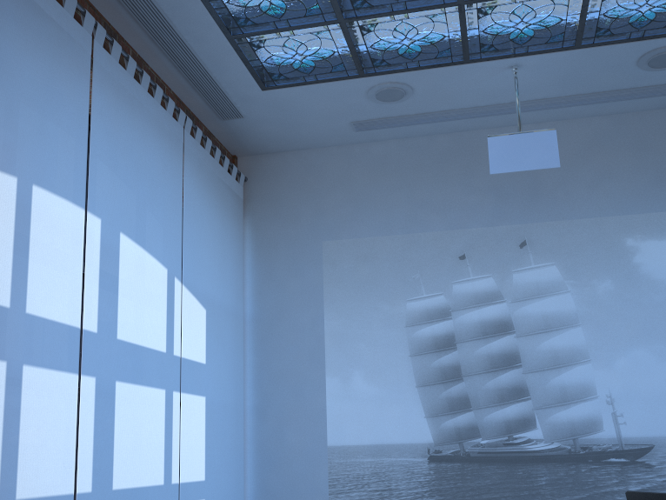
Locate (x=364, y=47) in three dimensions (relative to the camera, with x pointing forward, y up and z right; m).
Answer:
(5.49, 1.41, 0.22)

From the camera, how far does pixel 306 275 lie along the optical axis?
22.6ft

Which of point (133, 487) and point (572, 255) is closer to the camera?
point (133, 487)

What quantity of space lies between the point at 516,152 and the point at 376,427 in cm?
255

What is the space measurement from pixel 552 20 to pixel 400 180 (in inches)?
82.4

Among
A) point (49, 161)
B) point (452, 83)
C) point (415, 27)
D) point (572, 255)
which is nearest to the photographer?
point (49, 161)

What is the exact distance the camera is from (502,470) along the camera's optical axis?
6112 millimetres

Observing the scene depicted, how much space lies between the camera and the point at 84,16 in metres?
4.53

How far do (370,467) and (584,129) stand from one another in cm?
339

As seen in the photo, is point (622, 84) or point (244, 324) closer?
point (622, 84)

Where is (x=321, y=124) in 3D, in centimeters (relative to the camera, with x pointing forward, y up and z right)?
(667, 107, -10)

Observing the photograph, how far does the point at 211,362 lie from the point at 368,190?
7.00 feet

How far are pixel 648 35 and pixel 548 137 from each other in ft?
3.22

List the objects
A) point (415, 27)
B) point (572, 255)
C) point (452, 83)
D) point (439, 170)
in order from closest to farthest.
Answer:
point (415, 27) → point (452, 83) → point (572, 255) → point (439, 170)

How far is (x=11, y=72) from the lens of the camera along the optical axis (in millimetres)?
3756

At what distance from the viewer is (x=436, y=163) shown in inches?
271

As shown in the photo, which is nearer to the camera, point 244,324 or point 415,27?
point 415,27

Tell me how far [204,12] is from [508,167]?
2264 mm

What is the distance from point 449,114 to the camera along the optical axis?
6524mm

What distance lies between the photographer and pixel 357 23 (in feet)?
17.0

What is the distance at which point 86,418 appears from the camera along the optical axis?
4.10 metres

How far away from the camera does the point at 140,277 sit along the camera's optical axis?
4900 mm

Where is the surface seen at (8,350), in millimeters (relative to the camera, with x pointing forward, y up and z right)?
(3501, -459, -1493)
